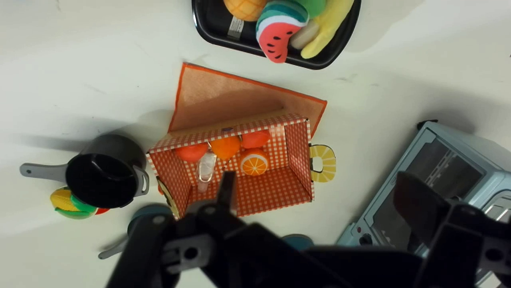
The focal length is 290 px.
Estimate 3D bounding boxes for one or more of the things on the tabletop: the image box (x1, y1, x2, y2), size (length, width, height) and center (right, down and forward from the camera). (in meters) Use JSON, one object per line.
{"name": "black pot", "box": [20, 134, 149, 208], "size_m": [0.181, 0.121, 0.084], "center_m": [-0.281, 0.033, 0.518]}

